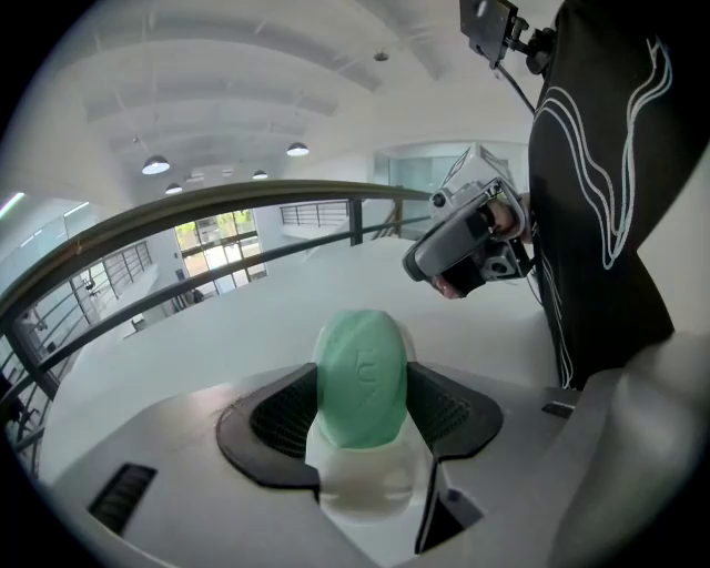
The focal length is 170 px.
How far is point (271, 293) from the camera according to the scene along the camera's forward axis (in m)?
0.331

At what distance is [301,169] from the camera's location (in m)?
5.149

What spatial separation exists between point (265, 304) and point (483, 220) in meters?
0.348

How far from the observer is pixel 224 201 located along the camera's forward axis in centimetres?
38.6

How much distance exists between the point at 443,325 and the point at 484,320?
73mm

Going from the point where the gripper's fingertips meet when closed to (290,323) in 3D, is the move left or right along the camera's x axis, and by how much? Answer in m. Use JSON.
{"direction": "left", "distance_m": 0.113}

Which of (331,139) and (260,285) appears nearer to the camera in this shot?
(260,285)

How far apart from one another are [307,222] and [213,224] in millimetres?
3689

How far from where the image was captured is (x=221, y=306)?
285 millimetres

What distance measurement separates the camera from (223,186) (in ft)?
1.218

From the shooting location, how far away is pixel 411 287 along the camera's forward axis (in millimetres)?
329

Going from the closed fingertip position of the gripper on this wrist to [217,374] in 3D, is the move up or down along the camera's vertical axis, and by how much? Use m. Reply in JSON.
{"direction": "down", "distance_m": 0.056}

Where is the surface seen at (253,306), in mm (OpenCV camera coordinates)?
(-199, 45, 285)

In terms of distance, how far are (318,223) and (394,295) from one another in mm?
6543

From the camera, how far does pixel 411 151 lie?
4136 millimetres

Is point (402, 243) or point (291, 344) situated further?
point (402, 243)

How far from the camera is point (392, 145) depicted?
333.4 centimetres

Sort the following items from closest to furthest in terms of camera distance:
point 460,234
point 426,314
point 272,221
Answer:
point 460,234 → point 426,314 → point 272,221

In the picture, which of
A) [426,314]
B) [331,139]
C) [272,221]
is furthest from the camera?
[272,221]

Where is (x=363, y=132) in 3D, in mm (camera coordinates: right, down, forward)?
(120, -3916, 3470)

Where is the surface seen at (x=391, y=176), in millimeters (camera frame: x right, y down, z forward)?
(1132, -3725, 5223)

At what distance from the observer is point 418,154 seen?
428.6 centimetres

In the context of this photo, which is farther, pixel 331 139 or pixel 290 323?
pixel 331 139

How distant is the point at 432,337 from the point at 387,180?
20.406ft

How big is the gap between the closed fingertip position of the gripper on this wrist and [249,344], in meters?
0.184

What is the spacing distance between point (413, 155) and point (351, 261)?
587.0 centimetres

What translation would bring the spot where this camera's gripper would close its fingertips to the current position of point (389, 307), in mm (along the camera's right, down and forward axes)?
(43, -13, 158)
